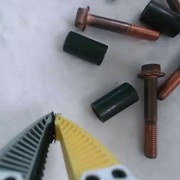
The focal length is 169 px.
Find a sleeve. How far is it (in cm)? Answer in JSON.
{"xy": [114, 102], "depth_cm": 13.7}
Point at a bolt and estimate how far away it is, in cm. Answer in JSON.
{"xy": [150, 109], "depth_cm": 13.9}
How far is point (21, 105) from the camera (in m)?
0.160
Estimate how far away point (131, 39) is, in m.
0.160
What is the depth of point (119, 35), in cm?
16.1
